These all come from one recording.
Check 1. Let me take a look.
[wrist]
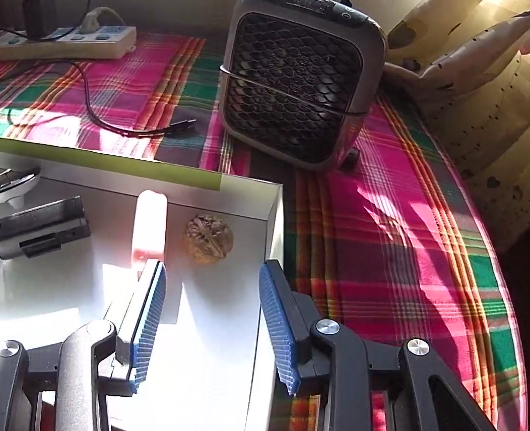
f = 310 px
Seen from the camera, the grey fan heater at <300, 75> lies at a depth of 7.8 in.
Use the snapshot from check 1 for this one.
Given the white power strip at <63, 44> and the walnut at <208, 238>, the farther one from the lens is the white power strip.
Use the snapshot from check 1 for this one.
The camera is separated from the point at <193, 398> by 5.2 in.
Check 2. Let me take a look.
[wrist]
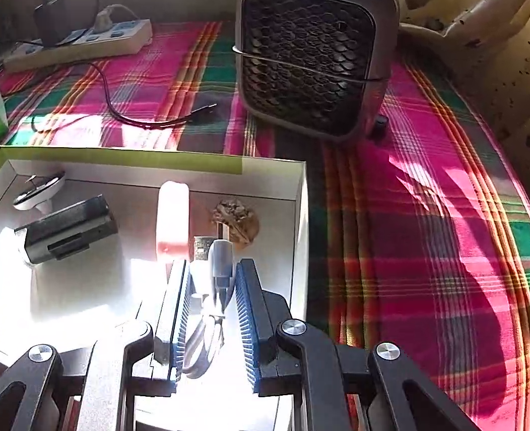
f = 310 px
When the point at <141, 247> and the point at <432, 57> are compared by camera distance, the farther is the point at <432, 57>.
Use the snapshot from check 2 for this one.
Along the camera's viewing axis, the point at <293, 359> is 3.0 in out.
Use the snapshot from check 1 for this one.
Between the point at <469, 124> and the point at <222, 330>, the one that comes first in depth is the point at <222, 330>.
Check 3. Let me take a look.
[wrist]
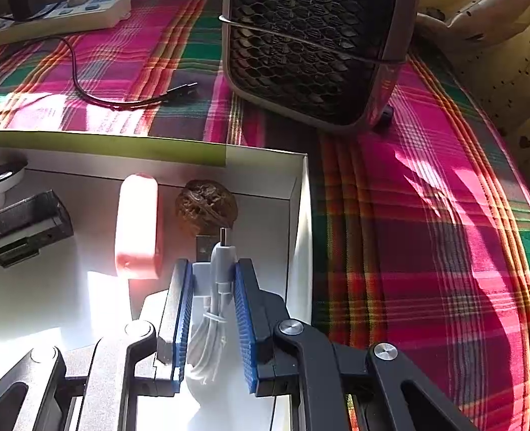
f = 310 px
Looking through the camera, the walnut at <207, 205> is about 5.3 in away.
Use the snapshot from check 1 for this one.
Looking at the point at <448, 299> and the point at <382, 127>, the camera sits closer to the point at <448, 299>.
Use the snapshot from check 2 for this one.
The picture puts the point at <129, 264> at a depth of 6.7 in.
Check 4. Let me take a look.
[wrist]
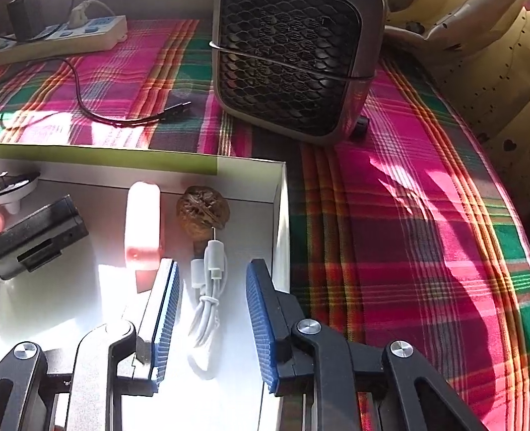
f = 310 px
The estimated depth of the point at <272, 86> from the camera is 8.0 in.
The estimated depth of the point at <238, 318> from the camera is 5.9 in.
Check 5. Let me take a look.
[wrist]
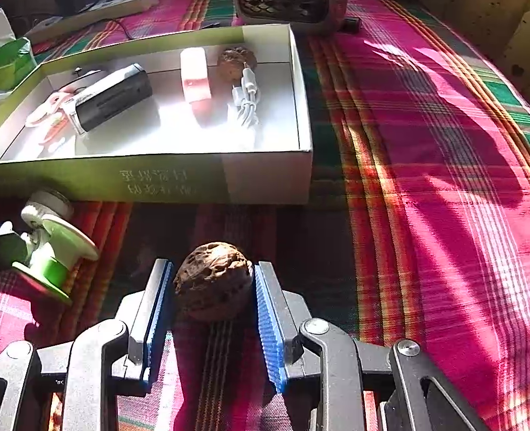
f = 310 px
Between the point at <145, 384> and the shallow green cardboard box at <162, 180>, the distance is 3.8 in.
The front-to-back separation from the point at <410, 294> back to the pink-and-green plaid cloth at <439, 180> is 1.4 in.
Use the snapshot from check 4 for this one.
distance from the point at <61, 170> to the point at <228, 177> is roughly 4.5 in
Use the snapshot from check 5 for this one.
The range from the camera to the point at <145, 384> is 2.6 in.
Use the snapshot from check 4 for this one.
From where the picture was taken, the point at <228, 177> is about 7.0 in away.
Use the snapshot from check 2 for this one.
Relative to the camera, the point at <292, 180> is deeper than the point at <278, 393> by 4.6 in.
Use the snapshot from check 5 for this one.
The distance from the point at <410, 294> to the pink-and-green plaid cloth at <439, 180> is 2.9 in.
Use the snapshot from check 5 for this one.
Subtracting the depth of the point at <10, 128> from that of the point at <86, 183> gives -2.0 in.
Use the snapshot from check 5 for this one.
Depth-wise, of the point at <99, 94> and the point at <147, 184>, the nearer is the point at <147, 184>.
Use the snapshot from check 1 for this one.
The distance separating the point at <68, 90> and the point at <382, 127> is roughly 14.5 in.
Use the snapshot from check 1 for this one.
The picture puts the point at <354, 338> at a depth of 3.2 in.
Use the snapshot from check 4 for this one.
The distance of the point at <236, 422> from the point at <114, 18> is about 18.4 in.
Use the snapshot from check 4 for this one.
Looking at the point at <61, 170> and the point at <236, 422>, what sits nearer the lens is the point at <236, 422>.
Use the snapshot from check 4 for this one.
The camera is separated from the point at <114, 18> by 13.0 in.
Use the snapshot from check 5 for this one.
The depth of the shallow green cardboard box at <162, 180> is 5.4 in.
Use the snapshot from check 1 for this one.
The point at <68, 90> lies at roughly 10.6 in from the camera.
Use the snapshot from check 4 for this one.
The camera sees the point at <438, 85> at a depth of 14.2 in.
